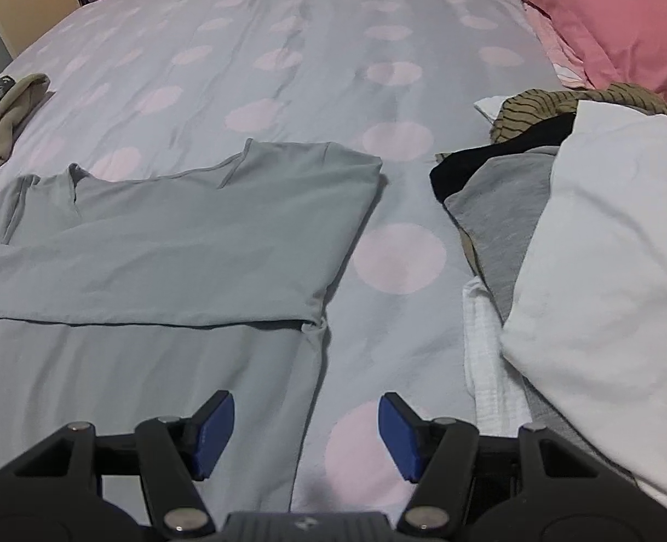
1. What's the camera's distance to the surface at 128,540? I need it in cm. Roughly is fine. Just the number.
4
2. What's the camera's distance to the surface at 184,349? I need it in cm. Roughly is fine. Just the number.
28
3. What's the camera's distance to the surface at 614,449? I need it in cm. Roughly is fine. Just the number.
18
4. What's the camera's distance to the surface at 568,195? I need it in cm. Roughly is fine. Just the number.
26
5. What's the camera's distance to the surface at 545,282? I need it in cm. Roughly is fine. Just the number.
24
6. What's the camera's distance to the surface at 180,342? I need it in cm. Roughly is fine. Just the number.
29
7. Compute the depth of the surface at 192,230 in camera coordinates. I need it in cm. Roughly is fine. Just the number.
35
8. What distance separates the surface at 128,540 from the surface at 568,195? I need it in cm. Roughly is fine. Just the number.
30
